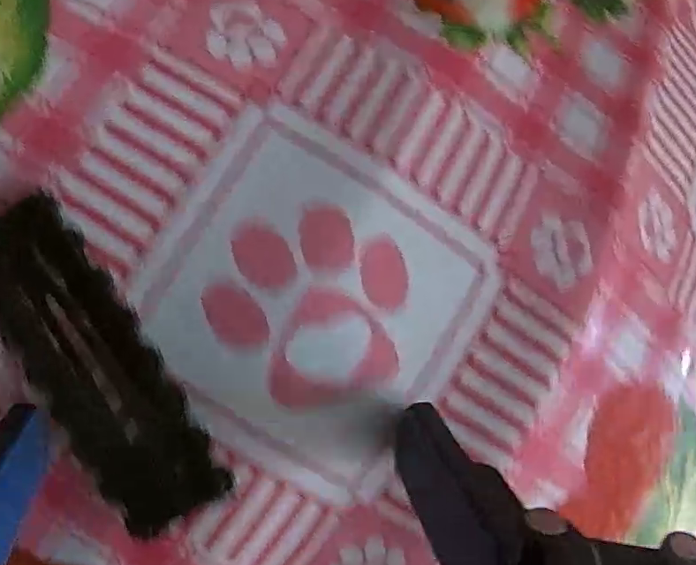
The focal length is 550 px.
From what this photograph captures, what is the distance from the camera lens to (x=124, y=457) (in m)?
0.093

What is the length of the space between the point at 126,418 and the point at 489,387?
0.076 metres

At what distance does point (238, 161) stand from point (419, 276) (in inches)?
1.70

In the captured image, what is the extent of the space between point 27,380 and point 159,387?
0.091ft

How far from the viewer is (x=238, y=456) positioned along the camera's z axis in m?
0.102

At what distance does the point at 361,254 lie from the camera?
0.109 m

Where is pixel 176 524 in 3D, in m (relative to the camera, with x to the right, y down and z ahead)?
(-0.033, 0.050, 0.099)

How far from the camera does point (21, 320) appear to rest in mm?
88

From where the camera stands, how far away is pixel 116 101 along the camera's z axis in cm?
9.7

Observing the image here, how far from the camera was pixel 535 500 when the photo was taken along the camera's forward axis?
0.390ft

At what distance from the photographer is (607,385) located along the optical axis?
4.88 inches

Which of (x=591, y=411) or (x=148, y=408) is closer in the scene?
(x=148, y=408)

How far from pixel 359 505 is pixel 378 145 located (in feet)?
0.245

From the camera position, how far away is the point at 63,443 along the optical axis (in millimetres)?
94

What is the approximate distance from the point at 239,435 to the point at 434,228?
57 mm

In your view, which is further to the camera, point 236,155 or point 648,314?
point 648,314

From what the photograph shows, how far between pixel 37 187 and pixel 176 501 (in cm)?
6.8

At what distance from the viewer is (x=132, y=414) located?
93 millimetres

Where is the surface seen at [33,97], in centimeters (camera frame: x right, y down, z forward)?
(-6.3, -3.9, 9.3)

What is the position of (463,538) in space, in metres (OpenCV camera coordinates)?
(0.020, 0.040, 0.078)
